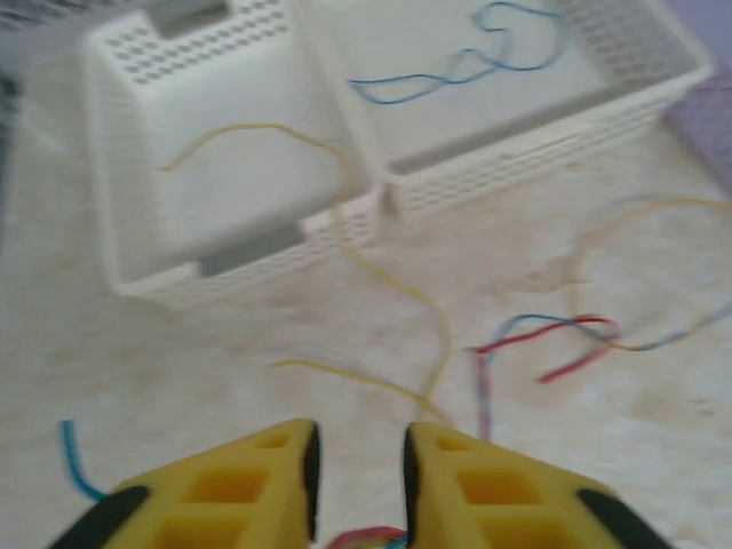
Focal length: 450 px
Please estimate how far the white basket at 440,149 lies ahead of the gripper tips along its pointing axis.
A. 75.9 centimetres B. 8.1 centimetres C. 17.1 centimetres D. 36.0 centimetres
D
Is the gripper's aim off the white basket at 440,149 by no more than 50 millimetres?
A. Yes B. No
B
